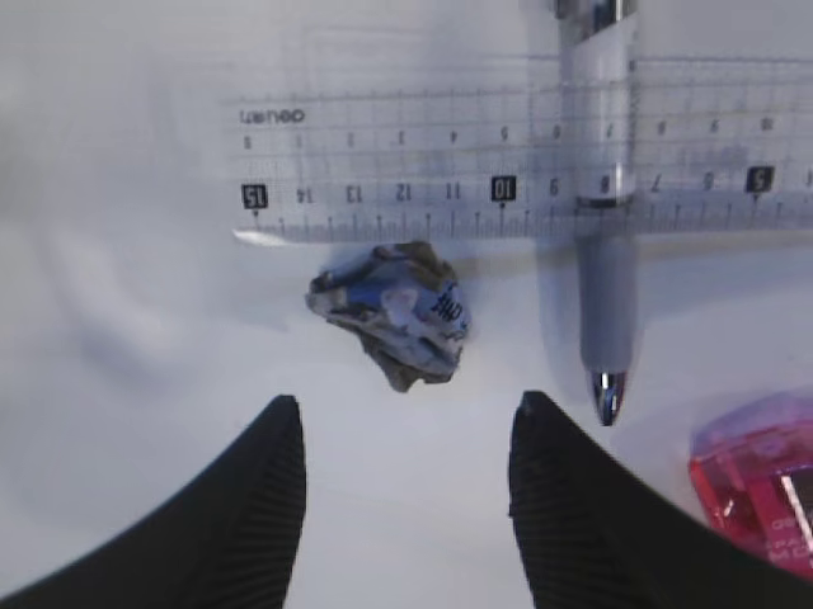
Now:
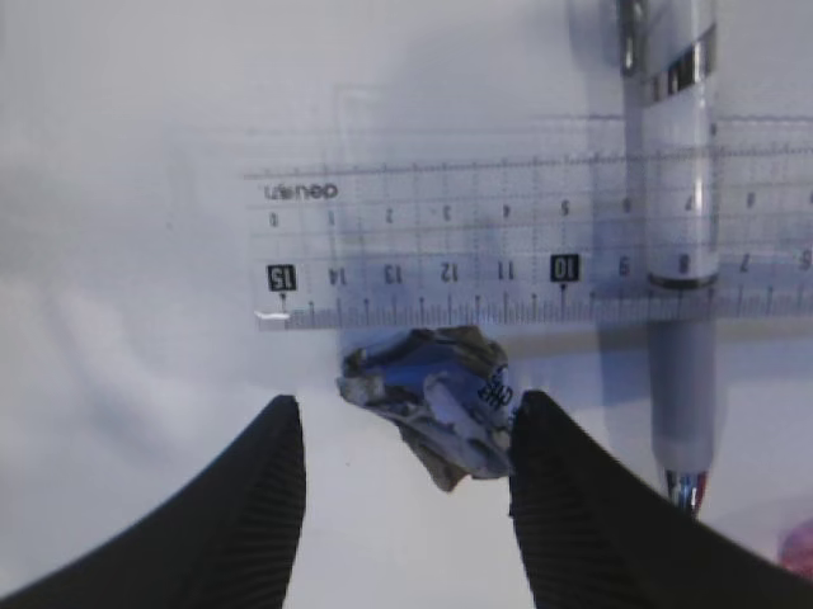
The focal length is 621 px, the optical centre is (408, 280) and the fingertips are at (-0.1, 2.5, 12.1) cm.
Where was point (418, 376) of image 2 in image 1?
[378, 291]
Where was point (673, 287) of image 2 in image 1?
[596, 206]
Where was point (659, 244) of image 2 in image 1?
[585, 167]
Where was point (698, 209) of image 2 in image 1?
[617, 136]
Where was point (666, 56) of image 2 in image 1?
[593, 1]
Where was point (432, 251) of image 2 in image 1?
[389, 173]
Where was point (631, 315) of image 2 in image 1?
[561, 230]
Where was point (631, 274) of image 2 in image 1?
[560, 194]
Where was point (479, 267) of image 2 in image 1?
[430, 187]
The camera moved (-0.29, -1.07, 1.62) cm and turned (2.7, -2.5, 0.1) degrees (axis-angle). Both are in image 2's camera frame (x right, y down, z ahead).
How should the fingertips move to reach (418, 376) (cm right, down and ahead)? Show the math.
Match in image 1: (378, 291)
Lens distortion: small
Corrected for the turn = (378, 291) rotated by (-2.7, 2.5, -0.1) degrees = (405, 320)
Shift in y = 320 − 376 = -56 px
Pixels from centre = 320 − 280 = 40 px
Depth = (focal length × move down − pixels from centre × move ahead) / shift = (621 × (-1.07) − 40 × 1.62) / (-56) = (-664.47 − 64.8) / (-56) = -729.27 / (-56) = 13.0 cm
Right of the camera = (x − centre x) × depth / focal length = (418 − 408) × 13.0 / 621 = 0.2 cm
Down from the camera = (y − centre y) × depth / focal length = (376 − 280) × 13.0 / 621 = 2.0 cm
From the fingertips = (right, down, depth) − fingertips = (0.2, 2.0, 13.0) − (-0.1, 2.5, 12.1) = (0.3, -0.5, 0.9) cm
Would the fingertips close on that exact spot? maybe
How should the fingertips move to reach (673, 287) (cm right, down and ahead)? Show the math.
Match in image 1: (596, 206)
Lens distortion: small
Corrected for the turn = (596, 206) rotated by (-2.7, 2.5, -0.1) degrees = (625, 234)
Shift in y = 234 − 287 = -53 px
Pixels from centre = 234 − 280 = -46 px
Depth = (focal length × move down − pixels from centre × move ahead) / shift = (621 × (-1.07) − (-46) × 1.62) / (-53) = (-664.47 − (-74.52)) / (-53) = -589.95 / (-53) = 11.1 cm
Right of the camera = (x − centre x) × depth / focal length = (673 − 408) × 11.1 / 621 = 4.7 cm
Down from the camera = (y − centre y) × depth / focal length = (287 − 280) × 11.1 / 621 = 0.1 cm
From the fingertips = (right, down, depth) − fingertips = (4.7, 0.1, 11.1) − (-0.1, 2.5, 12.1) = (4.8, -2.4, -1.0) cm
Would the fingertips close on that exact spot? no
